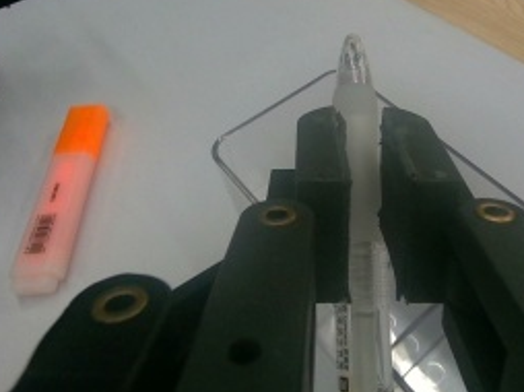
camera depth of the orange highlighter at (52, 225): 23.6 cm
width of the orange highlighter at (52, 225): 2.4 cm
